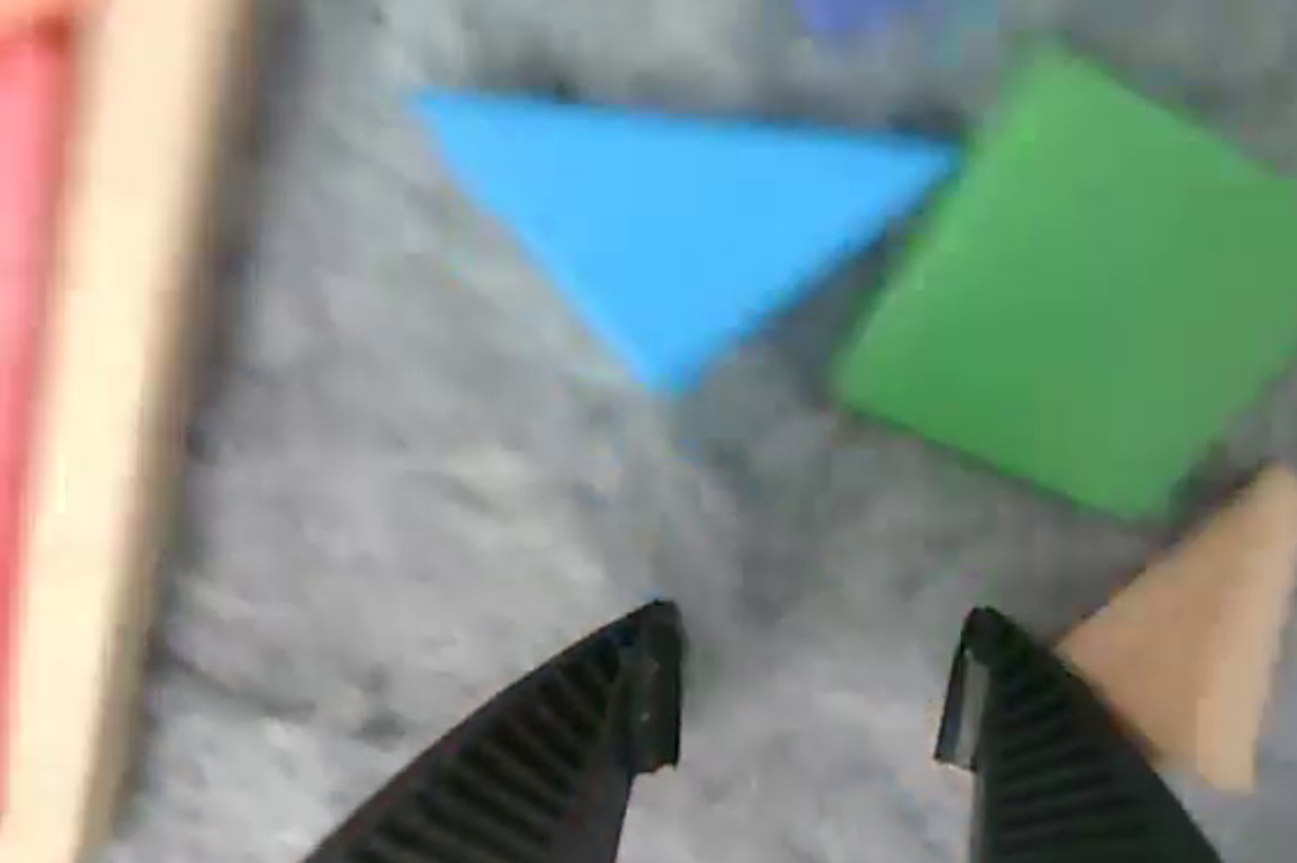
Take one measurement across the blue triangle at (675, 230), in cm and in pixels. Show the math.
Real size ≈ 2.4 cm
Edge pixels: (660, 389), (686, 117)
Size in pixels = sqrt((686 - 660)^2 + (389 - 117)^2) = 273 px
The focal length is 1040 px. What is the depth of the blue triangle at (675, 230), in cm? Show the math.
Distance = focal length * real size / size in pixels = 1040 * 2.4 / 273 = 9.1 cm
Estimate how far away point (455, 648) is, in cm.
12.5
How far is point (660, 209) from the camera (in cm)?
9.1
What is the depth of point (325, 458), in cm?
11.5
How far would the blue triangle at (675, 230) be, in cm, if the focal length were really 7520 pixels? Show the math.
Distance = focal length * real size / size in pixels = 7520 * 2.4 / 273 = 66.1 cm
